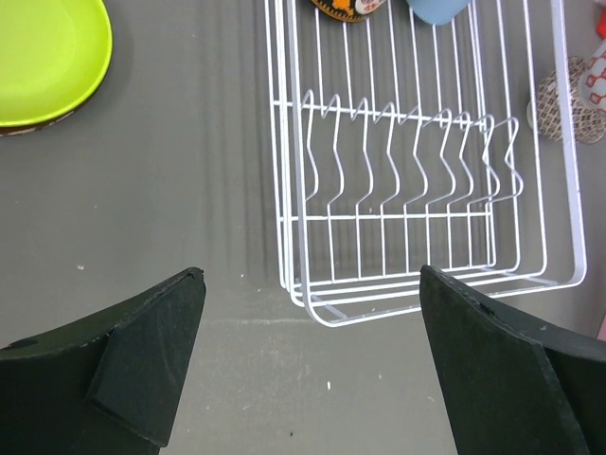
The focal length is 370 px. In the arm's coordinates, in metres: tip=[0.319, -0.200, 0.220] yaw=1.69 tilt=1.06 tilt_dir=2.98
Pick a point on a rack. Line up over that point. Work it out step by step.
Rack: at (409, 166)
Going straight down, the gripper lands at: (213, 274)
Offset right in the image ≈ 0.215 m
Offset up in the image ≈ 0.122 m
Image right, in the arm's axes = (cos(yaw), sin(yaw)) = (cos(1.69), sin(1.69)) = (-0.119, 0.993)
Image up, in the arm's axes = (-sin(yaw), cos(yaw)) = (-0.993, -0.119)
Move = offset right × image right + offset up × image up = 0.215 × (-0.119, 0.993) + 0.122 × (-0.993, -0.119) = (-0.147, 0.199) m
Goal = tip + move = (0.319, -0.200) + (-0.147, 0.199) = (0.172, -0.001) m
Length of the move = √((-0.147)² + 0.199²) = 0.247 m
Lined up to begin with (within 0.02 m)? 0.247 ≥ 0.02, so no
